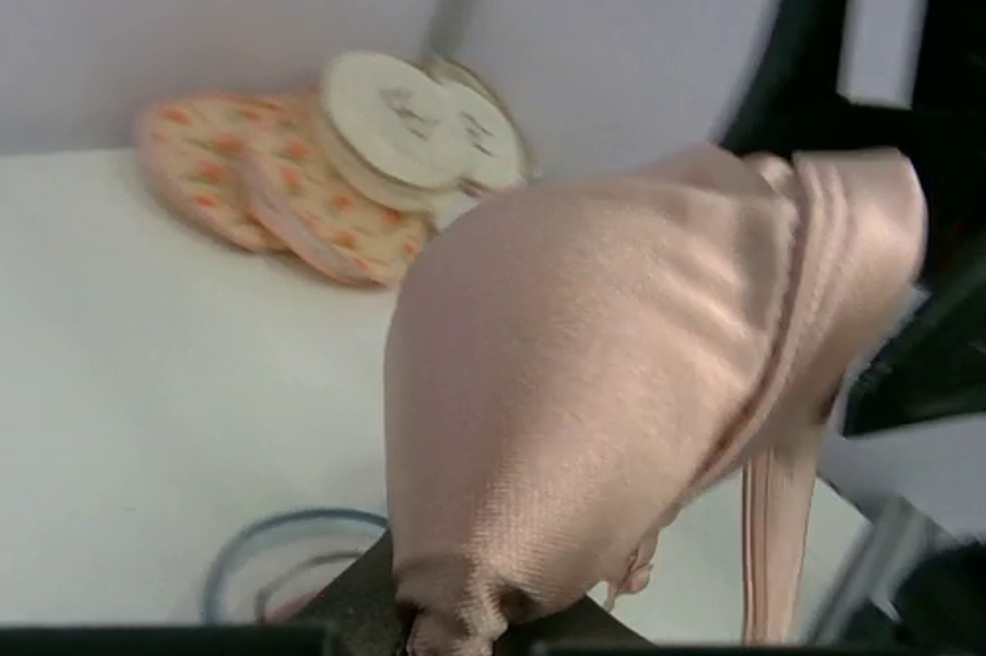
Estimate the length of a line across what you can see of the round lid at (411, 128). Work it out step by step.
True size ≈ 15.7 cm
Edges: (325, 71), (467, 166)
Size in the image = √((467 − 325)² + (166 − 71)²) = 171 px
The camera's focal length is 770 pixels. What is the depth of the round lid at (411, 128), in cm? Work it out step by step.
Distance = focal length × true size ÷ size in the image = 770 × 15.7 ÷ 171 = 70.7 cm
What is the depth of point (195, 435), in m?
0.495
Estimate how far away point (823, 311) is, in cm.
13.2
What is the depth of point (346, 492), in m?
0.510
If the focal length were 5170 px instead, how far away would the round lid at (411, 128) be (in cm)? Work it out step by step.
Distance = focal length × true size ÷ size in the image = 5170 × 15.7 ÷ 171 = 474.7 cm
